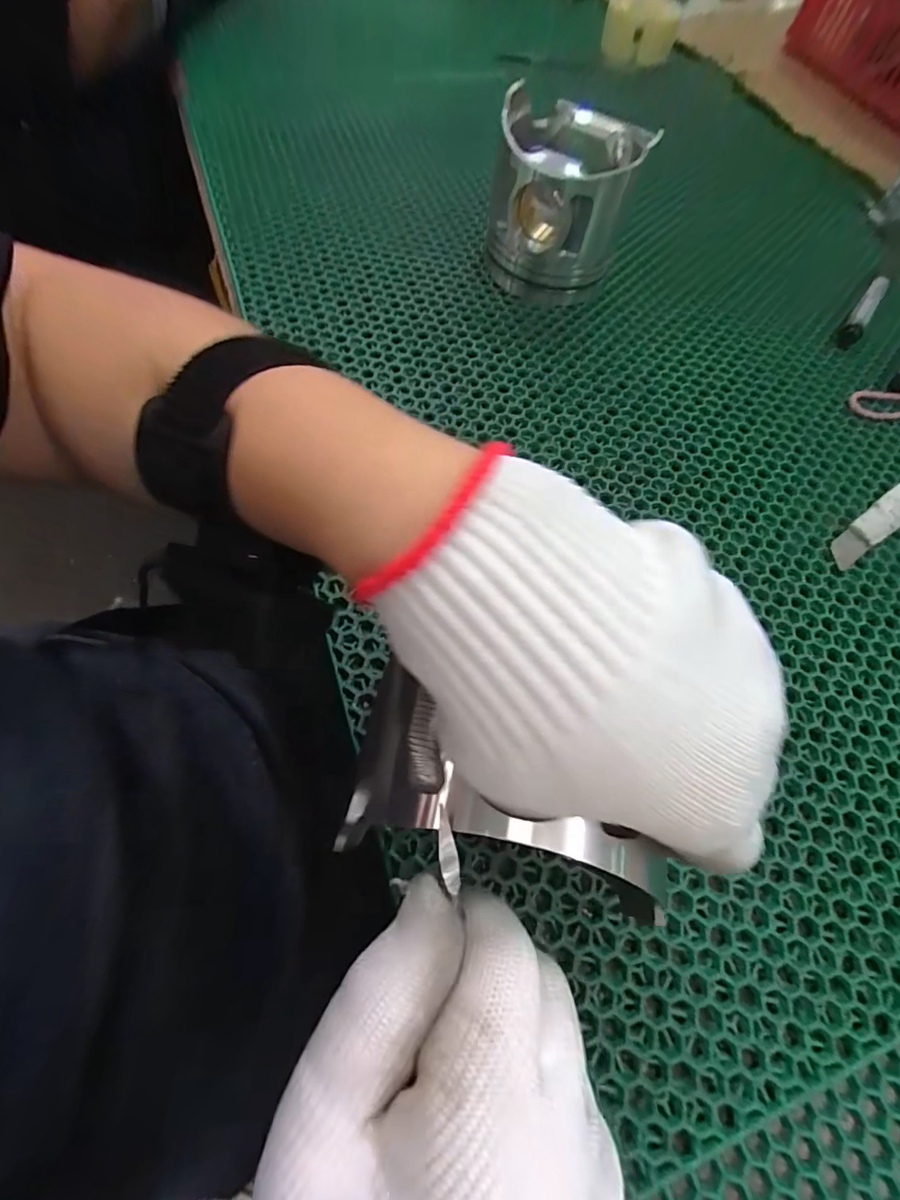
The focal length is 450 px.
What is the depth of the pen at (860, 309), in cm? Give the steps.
Edge pixels: (886, 277), (839, 348)
Actual size across the view ≈ 7.5 cm
Apparent size = sqrt((886 - 839)^2 + (348 - 277)^2) = 85 px
Distance = focal length * actual size / apparent size = 450 * 7.5 / 85 = 39.7 cm
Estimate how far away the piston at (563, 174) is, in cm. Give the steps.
Edge pixels: (582, 105), (511, 294)
Actual size across the view ≈ 16.4 cm
Apparent size = sqrt((582 - 511)^2 + (294 - 105)^2) = 202 px
Distance = focal length * actual size / apparent size = 450 * 16.4 / 202 = 36.5 cm
